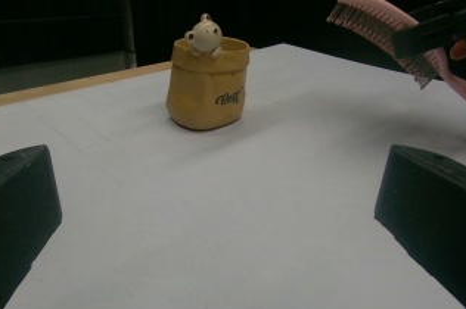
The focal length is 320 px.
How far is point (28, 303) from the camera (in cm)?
16.1
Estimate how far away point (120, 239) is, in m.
0.201
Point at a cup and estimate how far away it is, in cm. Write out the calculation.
Location: (207, 84)
Endpoints: (202, 129), (214, 23)
Size in pixels = √((214 − 202)² + (129 − 23)²) = 107 px
True size ≈ 9.8 cm
Distance from the camera = focal length × true size ÷ size in pixels = 320 × 9.8 ÷ 107 = 29.3 cm
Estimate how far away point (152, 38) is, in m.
1.935
